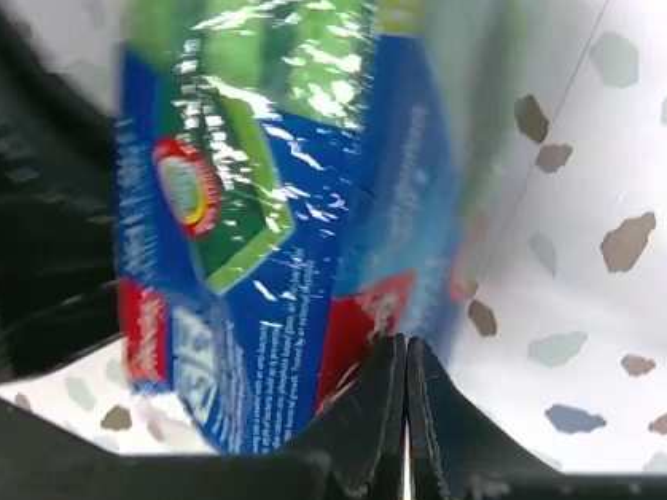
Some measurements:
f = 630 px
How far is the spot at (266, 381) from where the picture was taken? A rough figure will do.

14 centimetres

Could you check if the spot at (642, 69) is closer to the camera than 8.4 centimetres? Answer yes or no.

no

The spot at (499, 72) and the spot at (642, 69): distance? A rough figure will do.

4 centimetres

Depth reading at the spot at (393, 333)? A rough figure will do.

15 centimetres

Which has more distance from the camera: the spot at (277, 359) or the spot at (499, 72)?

the spot at (499, 72)

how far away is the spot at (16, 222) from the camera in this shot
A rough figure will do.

15 centimetres

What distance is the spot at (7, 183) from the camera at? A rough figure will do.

14 centimetres

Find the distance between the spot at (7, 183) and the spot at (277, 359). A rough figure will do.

7 centimetres

